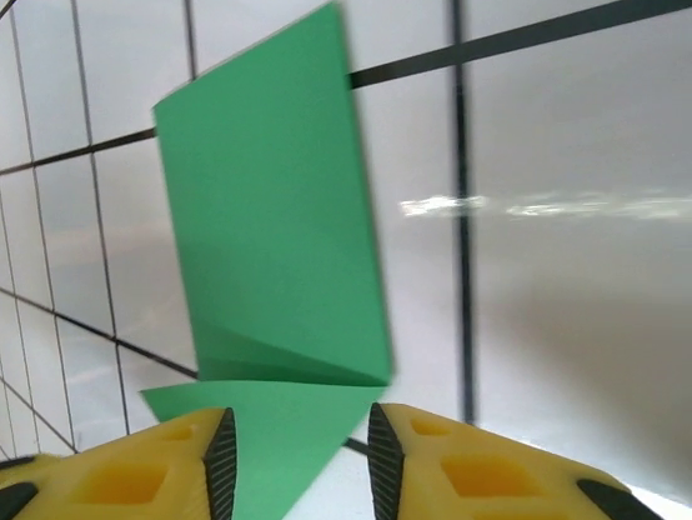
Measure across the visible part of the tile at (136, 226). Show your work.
Real size: about 9.5 cm
Endpoints: (123, 147), (158, 354)
Size in pixels = sqrt((158 - 123)^2 + (354 - 147)^2) = 210 px
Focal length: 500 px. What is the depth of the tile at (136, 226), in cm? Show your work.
Distance from the camera = focal length * real size / size in pixels = 500 * 9.5 / 210 = 22.6 cm
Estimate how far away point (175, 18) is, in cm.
17.7
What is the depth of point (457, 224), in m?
0.109
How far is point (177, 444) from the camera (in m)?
0.074
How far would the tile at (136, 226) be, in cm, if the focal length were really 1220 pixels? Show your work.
Distance from the camera = focal length * real size / size in pixels = 1220 * 9.5 / 210 = 55.2 cm
